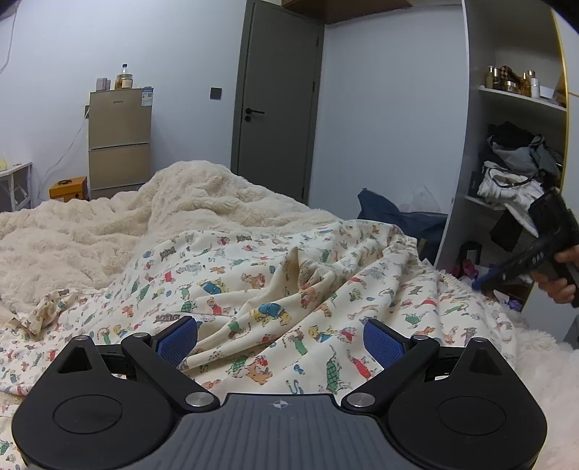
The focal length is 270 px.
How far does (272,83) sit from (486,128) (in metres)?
1.899

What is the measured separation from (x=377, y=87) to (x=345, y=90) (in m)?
0.395

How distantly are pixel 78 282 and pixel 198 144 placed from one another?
1939 millimetres

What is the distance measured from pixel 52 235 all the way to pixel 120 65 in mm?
1654

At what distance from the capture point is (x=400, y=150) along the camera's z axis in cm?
186.0

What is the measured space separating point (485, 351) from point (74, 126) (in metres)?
2.239

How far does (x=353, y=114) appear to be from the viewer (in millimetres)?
2162

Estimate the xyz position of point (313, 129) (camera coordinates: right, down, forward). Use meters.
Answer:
(0.340, -1.359, 2.619)

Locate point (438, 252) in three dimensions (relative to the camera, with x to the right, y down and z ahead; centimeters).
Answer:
(82.0, -3.7, 125.5)

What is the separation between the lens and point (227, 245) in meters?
0.361

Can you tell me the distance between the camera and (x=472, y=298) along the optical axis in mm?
292

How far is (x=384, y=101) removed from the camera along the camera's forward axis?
185.3cm

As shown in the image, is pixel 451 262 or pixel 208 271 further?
pixel 451 262

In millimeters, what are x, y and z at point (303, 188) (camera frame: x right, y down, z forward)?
(234, -754, 2840)

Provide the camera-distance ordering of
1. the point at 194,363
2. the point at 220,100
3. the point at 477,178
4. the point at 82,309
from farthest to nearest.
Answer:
the point at 220,100 → the point at 477,178 → the point at 82,309 → the point at 194,363

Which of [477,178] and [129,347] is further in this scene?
[477,178]

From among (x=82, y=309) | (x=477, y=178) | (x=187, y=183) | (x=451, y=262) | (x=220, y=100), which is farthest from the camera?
(x=220, y=100)

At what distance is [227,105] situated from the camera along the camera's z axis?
205.2 centimetres

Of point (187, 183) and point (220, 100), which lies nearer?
point (187, 183)

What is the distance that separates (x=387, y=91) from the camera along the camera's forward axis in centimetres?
179.7

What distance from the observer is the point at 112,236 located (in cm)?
62.8

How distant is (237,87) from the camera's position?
2.029 meters

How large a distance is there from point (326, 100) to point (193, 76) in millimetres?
1336
